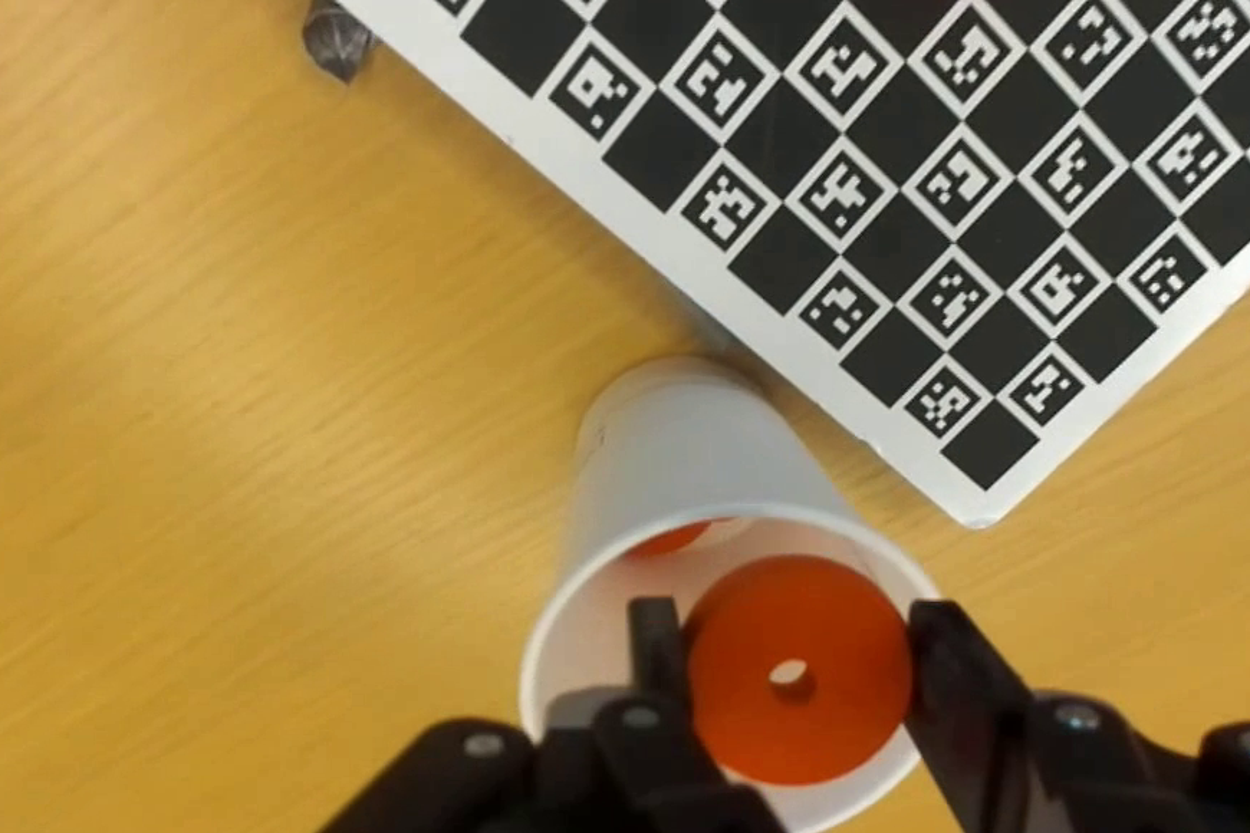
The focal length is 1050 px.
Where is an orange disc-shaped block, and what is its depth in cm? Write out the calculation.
Position in the image: (796, 629)
Edges: (792, 556), (807, 783)
Size in pixels = sqrt((807 - 792)^2 + (783 - 556)^2) = 227 px
Actual size ≈ 3.7 cm
Depth = focal length * actual size / size in pixels = 1050 * 3.7 / 227 = 17.1 cm
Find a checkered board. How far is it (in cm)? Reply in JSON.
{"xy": [963, 191], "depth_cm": 25.3}
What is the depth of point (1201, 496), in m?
0.321
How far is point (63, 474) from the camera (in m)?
0.300
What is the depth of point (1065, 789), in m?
0.106
